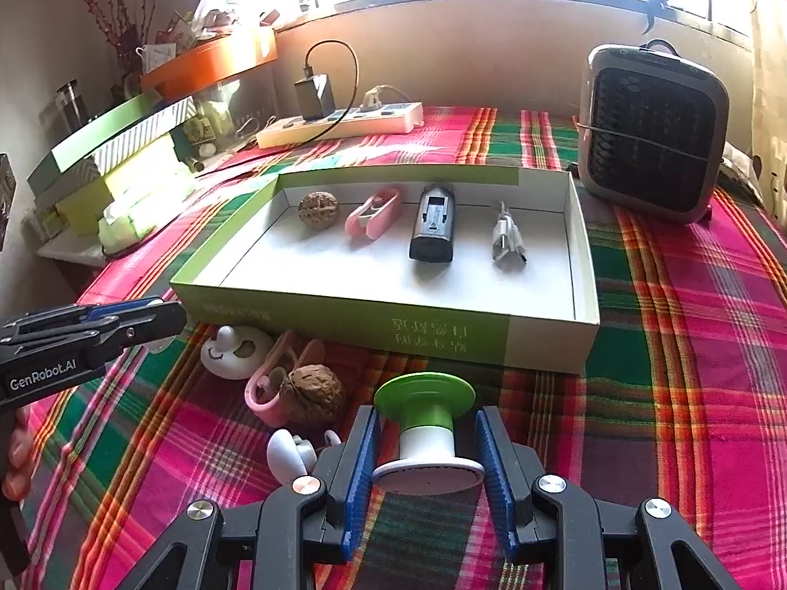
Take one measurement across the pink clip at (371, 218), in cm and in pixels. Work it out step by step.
True size ≈ 4.7 cm
Edge pixels: (351, 236), (400, 195)
Size in pixels = √((400 - 351)² + (236 - 195)²) = 64 px
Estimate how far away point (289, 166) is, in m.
0.382
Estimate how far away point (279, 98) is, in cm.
59.4
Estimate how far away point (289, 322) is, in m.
0.180
